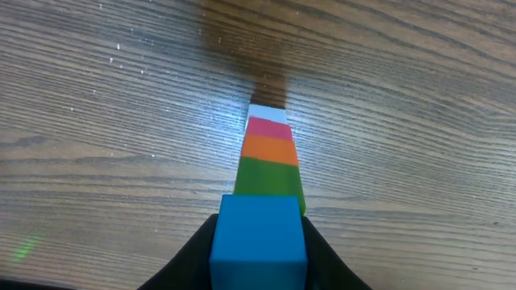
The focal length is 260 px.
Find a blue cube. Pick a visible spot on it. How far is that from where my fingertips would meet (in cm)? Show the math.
Where the fingertips would meet: pixel (257, 228), depth ≈ 9.9 cm
Blue cube: pixel (259, 262), depth ≈ 6.9 cm
Forward = object depth - fingertip depth = 6.9 - 9.9 = -3.0 cm
Right of the fingertips ≈ 0.0 cm
Down from the fingertips ≈ 0.0 cm
Straight-line distance = √(forward² + right² + down²) = √((-3.0)² + 0.0² + 0.0²) = 3.0 cm
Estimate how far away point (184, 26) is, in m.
0.160
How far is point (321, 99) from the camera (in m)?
0.179
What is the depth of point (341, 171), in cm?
20.7
